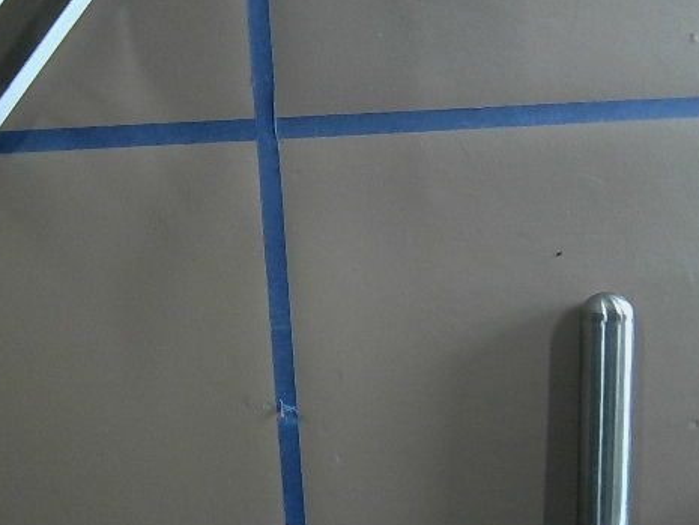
The straight-line distance between the surface at [121, 400] and the surface at [587, 71] is 26.8 centimetres.
Looking through the camera, the surface at [439, 420] is about 34.1 centimetres away.
Going straight from the surface at [442, 319] to the surface at [439, 420] covers 5.0 centimetres.
The segment joining the surface at [556, 200] and the surface at [9, 262] has a length of 25.5 centimetres.
Measured from the camera, the surface at [587, 71] is 32.9 centimetres away.
The surface at [556, 200] sits 33.5 centimetres from the camera.
The range from the camera to the surface at [442, 319] is 33.6 centimetres.
From the lens, the surface at [9, 262] is about 31.7 centimetres away.
